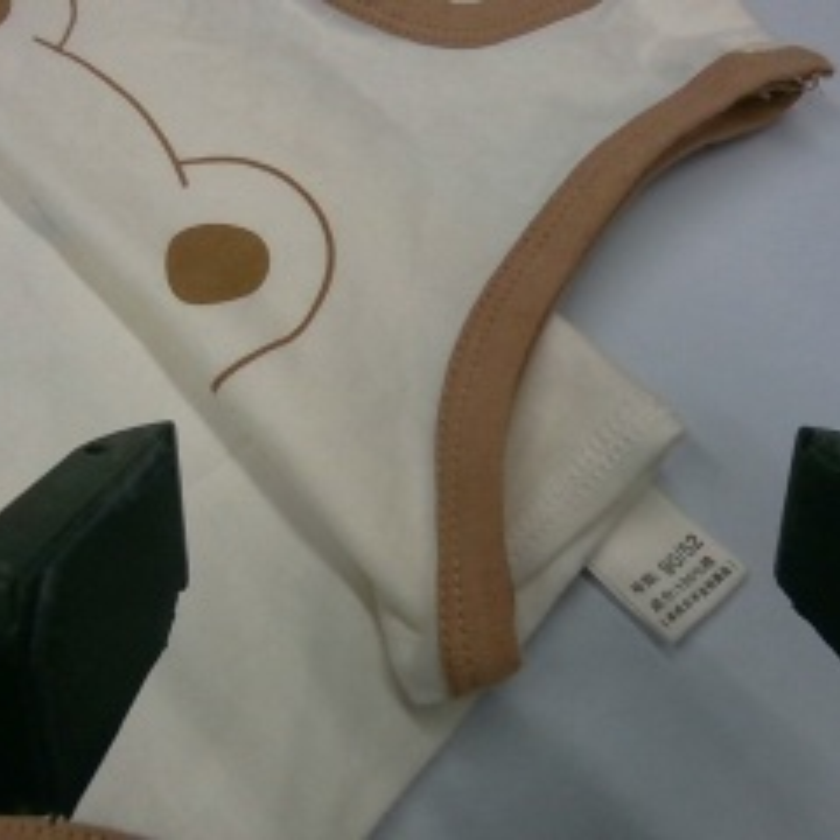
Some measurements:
Tell me the distance between the bodysuit seen at [257, 264] and the white care label seen at [670, 582]. A rough figure will do. Don't use digits.
ten centimetres
the white care label, width
A rough figure will do. Don't use digits.
two centimetres
How far away from the viewer does the bodysuit sit? A rough figure will do. Don't use digits.
sixteen centimetres
